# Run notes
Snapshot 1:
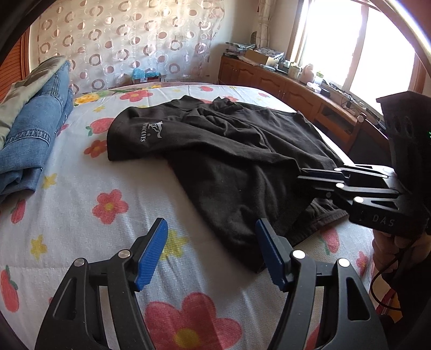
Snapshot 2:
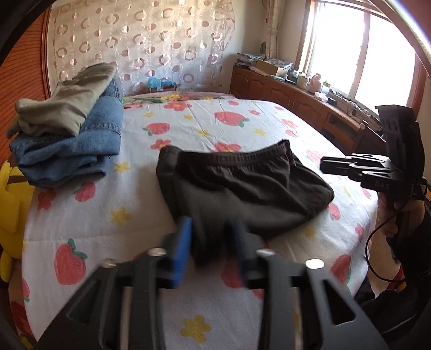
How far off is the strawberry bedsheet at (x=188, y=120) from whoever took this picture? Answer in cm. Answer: roughly 32.4 cm
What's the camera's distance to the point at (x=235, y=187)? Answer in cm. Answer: roughly 15.8 cm
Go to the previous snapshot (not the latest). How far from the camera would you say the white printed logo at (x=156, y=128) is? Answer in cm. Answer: roughly 16.9 cm
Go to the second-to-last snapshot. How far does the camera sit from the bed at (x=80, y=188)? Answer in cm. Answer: roughly 12.8 cm
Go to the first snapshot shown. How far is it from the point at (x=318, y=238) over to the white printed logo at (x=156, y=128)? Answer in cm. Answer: roughly 20.7 cm
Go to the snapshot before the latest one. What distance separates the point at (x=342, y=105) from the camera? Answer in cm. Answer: roughly 99.7 cm
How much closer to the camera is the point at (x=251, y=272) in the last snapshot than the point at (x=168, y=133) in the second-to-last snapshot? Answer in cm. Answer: 9.9 cm
